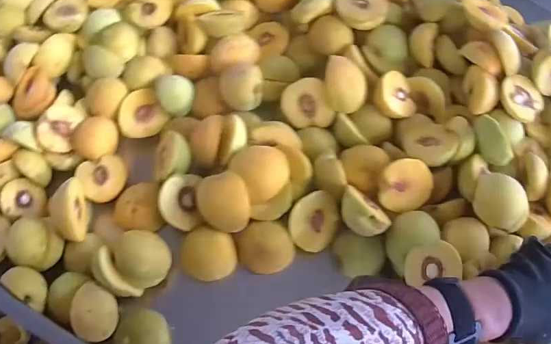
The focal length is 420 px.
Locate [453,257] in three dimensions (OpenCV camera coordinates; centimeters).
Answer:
(17.9, 8.0, 38.8)

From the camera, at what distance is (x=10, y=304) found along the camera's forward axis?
1.232ft

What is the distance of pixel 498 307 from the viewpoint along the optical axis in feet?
0.93

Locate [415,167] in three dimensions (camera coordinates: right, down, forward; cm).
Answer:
(15.6, -0.9, 45.1)

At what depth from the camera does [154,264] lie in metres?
0.42

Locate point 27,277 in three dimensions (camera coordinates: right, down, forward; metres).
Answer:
(-0.271, 0.108, 0.390)

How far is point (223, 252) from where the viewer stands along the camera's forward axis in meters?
0.45

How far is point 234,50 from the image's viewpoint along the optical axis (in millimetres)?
543

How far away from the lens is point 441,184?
0.48 meters

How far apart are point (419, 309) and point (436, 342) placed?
0.03 m

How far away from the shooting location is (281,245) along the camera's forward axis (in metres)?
0.45

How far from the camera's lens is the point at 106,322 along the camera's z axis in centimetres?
38.9

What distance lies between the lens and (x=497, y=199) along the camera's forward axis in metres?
0.42
